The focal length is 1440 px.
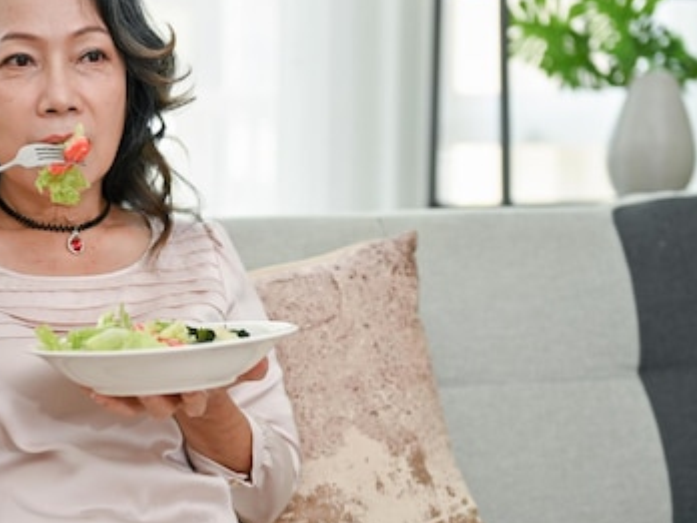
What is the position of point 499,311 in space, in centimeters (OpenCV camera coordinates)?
(23, 8, 225)

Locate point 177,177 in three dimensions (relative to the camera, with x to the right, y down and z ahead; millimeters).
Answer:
(-236, -116, 1968)

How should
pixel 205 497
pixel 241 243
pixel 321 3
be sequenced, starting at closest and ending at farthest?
pixel 205 497, pixel 241 243, pixel 321 3

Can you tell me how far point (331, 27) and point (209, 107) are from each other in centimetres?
33

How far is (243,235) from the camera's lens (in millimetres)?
2143

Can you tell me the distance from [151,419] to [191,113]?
149 centimetres

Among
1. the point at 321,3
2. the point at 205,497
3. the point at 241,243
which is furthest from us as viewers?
the point at 321,3

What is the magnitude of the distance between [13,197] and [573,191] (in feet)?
6.40

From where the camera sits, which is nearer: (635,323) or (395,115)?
(635,323)

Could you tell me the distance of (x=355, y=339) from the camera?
2.01 m

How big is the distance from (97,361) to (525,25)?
6.33 ft

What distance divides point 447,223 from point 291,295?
0.38 metres

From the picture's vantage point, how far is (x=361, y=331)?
6.61 feet

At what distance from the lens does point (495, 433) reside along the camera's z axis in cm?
218

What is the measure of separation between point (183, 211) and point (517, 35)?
4.87 ft

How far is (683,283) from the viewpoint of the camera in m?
2.32

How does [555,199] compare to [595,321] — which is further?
[555,199]

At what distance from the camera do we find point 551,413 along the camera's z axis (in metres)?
2.22

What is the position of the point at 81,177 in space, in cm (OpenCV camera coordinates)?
(-32, -10, 169)

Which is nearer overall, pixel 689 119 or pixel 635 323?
pixel 635 323

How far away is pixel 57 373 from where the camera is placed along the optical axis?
65.2 inches

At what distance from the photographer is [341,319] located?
2.01 meters

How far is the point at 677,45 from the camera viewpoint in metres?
3.13
